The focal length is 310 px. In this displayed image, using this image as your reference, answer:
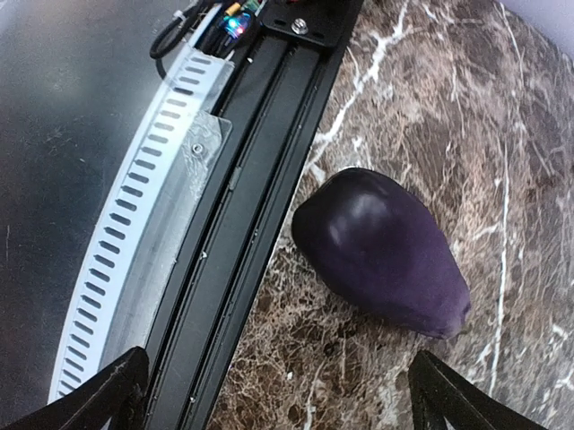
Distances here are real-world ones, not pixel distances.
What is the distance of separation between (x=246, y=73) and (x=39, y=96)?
199 mm

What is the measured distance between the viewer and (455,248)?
0.716ft

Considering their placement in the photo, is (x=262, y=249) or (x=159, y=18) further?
(x=159, y=18)

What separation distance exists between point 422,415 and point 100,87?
0.983ft

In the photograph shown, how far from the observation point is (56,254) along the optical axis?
0.192m

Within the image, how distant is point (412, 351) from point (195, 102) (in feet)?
0.826

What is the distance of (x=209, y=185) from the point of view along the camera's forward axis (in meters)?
0.210

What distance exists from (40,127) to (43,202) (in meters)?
0.071

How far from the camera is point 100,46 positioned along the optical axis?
0.225 metres

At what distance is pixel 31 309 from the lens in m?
0.182

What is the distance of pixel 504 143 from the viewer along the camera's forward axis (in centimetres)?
24.1

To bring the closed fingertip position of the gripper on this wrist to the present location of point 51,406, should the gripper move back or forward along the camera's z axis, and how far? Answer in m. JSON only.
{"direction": "back", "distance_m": 0.042}

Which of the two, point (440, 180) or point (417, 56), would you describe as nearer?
point (440, 180)

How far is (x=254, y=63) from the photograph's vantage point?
9.13 inches

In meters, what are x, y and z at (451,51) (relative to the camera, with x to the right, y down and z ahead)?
(0.181, -0.172, 0.256)

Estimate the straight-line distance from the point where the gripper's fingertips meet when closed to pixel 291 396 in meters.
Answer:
0.123

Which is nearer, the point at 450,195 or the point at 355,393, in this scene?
the point at 355,393

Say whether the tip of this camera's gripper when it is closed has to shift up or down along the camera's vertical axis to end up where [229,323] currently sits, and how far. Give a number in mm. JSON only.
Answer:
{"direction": "down", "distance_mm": 21}

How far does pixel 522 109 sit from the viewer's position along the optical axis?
25.3cm

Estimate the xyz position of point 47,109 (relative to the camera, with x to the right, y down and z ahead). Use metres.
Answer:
(-0.207, -0.095, 0.210)

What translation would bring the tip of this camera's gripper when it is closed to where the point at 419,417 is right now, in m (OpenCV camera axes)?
(0.047, 0.016, -0.014)

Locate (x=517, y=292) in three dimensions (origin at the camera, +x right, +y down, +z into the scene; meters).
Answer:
(0.219, 0.070, 0.216)

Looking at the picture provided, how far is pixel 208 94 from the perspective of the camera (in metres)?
0.221

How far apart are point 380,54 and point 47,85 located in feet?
1.032

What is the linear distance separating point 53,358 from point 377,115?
0.326m
